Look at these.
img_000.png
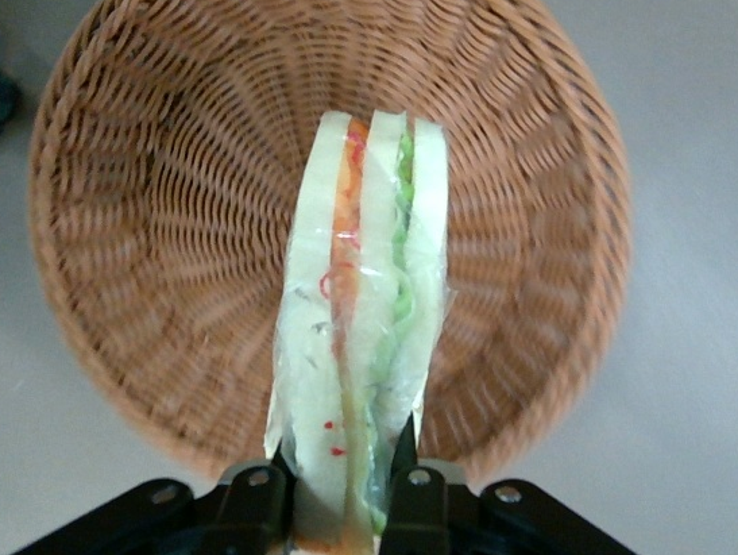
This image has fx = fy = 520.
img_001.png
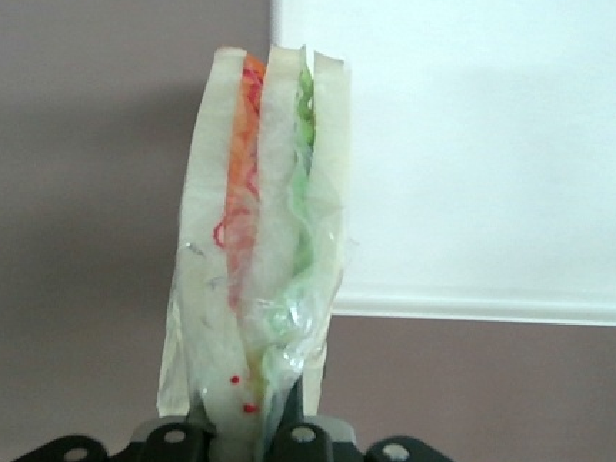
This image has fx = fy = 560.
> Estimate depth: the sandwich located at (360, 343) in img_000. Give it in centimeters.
13.3 cm
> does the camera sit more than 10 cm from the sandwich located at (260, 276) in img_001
yes
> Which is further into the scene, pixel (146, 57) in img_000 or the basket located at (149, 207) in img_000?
the basket located at (149, 207) in img_000
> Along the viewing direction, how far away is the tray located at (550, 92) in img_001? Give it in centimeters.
33.9 cm
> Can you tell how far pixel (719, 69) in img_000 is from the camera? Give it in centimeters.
25.3 cm
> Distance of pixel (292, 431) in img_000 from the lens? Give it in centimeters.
13.1 cm
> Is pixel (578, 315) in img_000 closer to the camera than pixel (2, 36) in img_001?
yes
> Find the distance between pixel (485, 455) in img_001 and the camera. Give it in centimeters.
43.8 cm
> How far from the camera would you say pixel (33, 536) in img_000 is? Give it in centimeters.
40.3 cm
